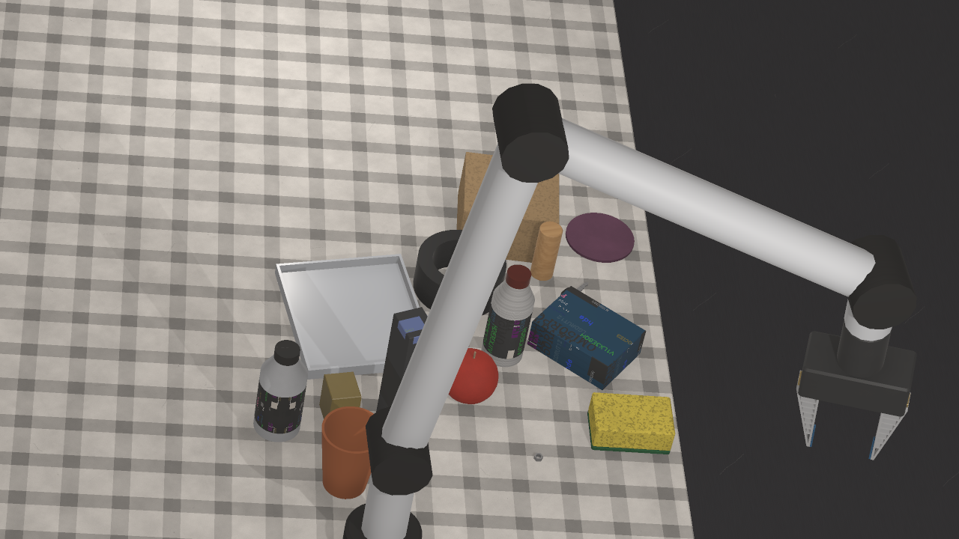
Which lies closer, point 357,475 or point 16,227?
point 357,475

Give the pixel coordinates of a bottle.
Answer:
(281,394)

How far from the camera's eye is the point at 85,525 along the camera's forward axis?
123.66 inches

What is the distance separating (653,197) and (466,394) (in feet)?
2.051

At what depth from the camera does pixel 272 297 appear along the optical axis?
3.452 metres

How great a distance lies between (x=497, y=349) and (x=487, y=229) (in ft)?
2.007

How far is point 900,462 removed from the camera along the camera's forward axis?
14.437 ft

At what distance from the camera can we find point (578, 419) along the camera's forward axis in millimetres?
3378

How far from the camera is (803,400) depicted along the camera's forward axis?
3.082 metres

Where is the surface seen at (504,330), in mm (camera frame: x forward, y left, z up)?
(3380, -31, -75)

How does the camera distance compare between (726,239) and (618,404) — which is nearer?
(726,239)

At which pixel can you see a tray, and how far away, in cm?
(345, 310), 345.0 cm

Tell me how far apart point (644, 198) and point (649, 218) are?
1.956m

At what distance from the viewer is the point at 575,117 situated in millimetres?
3793

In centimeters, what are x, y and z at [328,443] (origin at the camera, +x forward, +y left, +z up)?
(316.4, 17.4, -20.1)

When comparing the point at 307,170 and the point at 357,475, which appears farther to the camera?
the point at 307,170

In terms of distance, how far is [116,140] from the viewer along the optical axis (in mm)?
3619

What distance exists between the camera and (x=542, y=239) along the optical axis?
349.9cm

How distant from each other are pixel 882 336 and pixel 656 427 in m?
0.464
